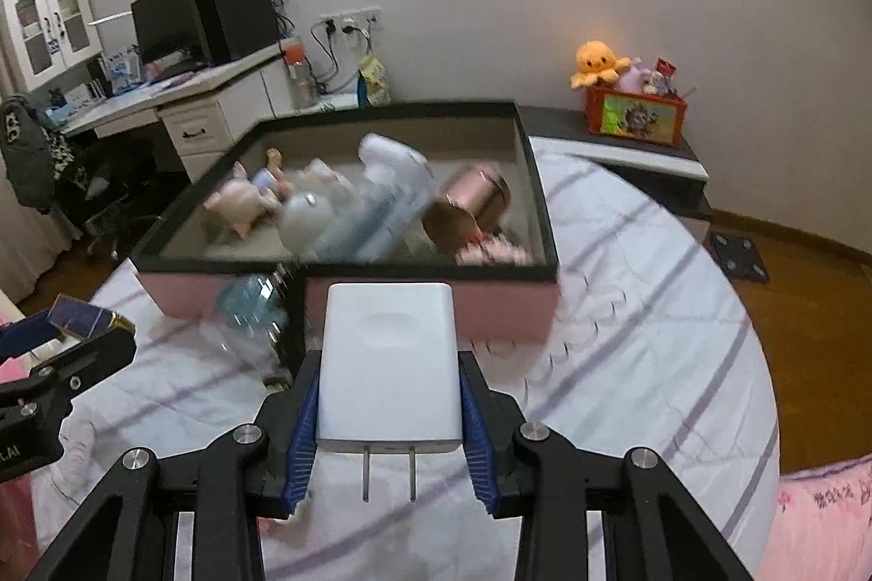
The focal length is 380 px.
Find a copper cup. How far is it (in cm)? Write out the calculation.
Location: (475, 198)
Opposite edges: (448, 181), (483, 233)
Size in pixels = √((483 − 448)² + (233 − 181)²) = 63 px
Physical size ≈ 4.3 cm
Depth = focal length × physical size / size in pixels = 380 × 4.3 / 63 = 25.9 cm
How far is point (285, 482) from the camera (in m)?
0.066
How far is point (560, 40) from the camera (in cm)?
103.7
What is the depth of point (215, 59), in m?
1.125
